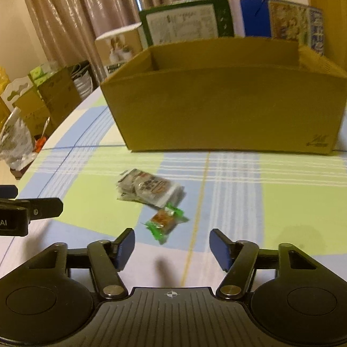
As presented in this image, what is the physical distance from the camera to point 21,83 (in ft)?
3.44

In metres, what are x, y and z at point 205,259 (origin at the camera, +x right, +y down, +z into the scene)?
(0.032, 0.085, 0.185)

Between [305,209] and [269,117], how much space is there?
121 millimetres

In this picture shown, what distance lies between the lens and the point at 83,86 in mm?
1296

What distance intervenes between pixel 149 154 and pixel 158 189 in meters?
0.10

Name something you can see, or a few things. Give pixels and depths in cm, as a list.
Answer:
- worktop [305,208]: 19.6 cm
- green-wrapped candy [165,223]: 21.0 cm
- cardboard box [225,106]: 23.3 cm
- snack packet [151,191]: 23.2 cm

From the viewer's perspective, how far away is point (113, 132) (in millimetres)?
390

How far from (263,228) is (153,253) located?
121 mm

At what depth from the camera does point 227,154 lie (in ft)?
0.93

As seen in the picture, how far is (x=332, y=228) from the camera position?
16.9 centimetres

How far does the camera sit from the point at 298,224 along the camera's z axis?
18.5cm

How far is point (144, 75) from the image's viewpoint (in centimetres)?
22.4

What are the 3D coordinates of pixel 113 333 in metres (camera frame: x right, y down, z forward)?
(-0.015, 0.040, 0.036)

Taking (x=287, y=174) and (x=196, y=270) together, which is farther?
(x=287, y=174)

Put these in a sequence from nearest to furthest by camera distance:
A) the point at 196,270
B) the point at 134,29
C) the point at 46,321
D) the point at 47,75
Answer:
the point at 46,321, the point at 196,270, the point at 134,29, the point at 47,75

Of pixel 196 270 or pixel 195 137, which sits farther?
pixel 195 137

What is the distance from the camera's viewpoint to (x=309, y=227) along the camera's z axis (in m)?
0.18

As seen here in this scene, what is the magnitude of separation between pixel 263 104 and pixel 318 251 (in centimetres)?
18.1
